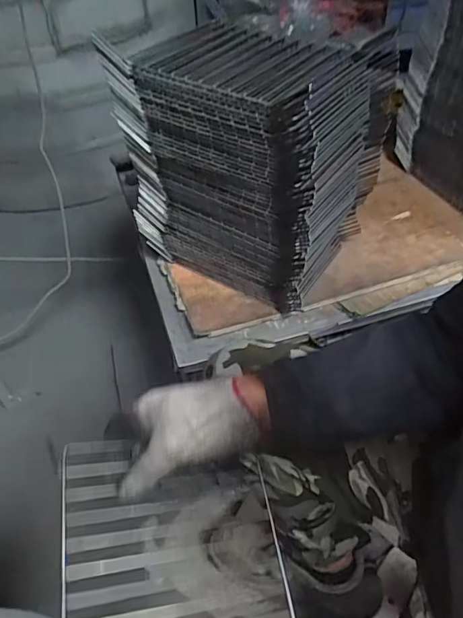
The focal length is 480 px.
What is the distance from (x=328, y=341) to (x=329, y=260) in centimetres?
15.2

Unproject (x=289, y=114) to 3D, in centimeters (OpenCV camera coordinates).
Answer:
(6.1, -20.6, 50.7)

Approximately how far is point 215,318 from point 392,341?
32.1cm

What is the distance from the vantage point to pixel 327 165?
601mm

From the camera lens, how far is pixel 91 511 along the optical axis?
16.41 inches

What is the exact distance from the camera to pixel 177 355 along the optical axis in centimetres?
69.8

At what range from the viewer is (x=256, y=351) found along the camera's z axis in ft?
2.06

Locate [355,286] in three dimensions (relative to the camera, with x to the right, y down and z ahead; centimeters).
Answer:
(20.1, -3.6, 77.5)

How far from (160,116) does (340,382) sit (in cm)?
39.3

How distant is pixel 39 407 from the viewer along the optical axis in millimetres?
1205

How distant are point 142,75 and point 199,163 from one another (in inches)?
4.81

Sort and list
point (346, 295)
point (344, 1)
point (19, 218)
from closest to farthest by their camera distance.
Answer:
1. point (346, 295)
2. point (19, 218)
3. point (344, 1)

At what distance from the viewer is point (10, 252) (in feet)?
5.67

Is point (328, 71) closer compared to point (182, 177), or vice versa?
point (328, 71)

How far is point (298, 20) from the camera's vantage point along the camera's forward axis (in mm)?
2021

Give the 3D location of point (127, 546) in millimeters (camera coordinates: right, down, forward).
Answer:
(-88, 202, 407)

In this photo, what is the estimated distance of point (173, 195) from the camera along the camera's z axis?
2.314 ft

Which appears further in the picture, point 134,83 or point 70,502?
point 134,83

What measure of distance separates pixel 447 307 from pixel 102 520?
0.37 meters

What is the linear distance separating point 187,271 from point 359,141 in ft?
1.08

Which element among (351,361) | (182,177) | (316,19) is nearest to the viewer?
(351,361)

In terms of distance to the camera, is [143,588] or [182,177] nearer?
[143,588]

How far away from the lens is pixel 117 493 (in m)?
0.43
